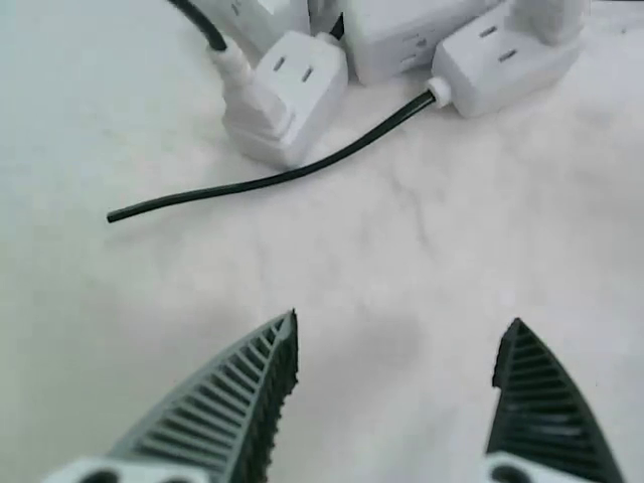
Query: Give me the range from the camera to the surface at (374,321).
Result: 15.4 cm
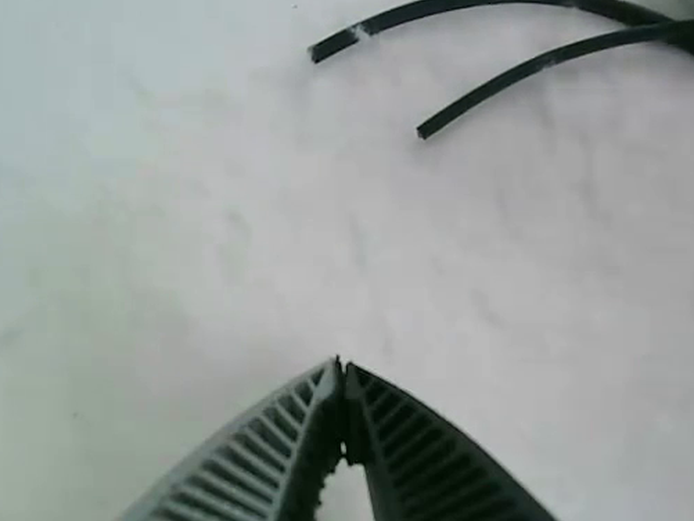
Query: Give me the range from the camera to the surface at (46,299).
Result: 19.0 cm
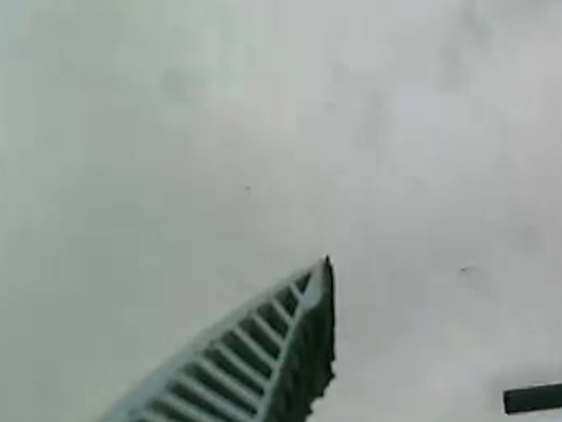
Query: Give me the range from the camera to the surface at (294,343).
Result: 10.3 cm
